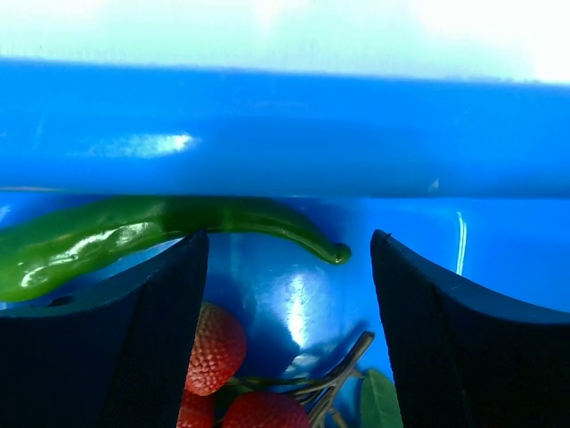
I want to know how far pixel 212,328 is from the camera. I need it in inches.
The distance between the lens and pixel 212,328 is 6.0 in.
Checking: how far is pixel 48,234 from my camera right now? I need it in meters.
The depth of pixel 48,234 is 0.133 m.
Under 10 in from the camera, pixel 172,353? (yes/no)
Yes.
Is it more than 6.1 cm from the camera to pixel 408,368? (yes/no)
Yes.
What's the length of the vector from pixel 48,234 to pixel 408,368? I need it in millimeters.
Pixel 408,368 lies at a distance from pixel 48,234 of about 140 mm.
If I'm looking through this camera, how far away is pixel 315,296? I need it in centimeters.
In this image, the depth of pixel 315,296 is roughly 17.8 cm.
